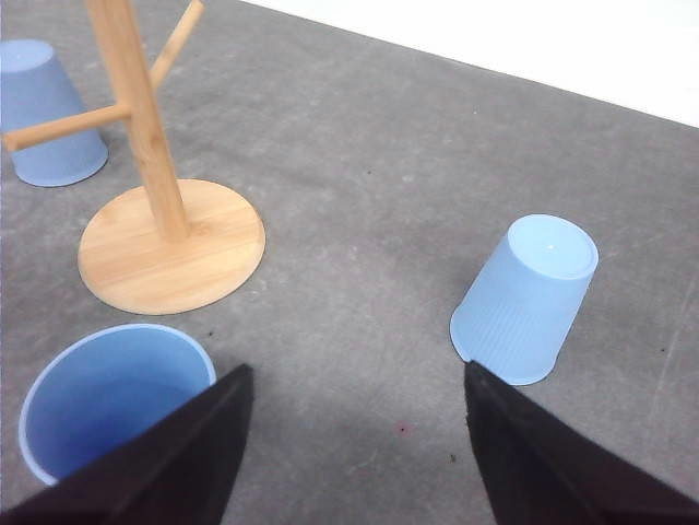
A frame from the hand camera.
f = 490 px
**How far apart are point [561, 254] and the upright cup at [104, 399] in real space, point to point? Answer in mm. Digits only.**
280

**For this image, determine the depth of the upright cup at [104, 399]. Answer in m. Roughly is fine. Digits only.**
0.27

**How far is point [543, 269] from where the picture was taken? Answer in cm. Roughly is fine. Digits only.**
30

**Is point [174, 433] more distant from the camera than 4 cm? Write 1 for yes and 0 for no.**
1

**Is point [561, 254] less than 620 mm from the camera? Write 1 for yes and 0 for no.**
1

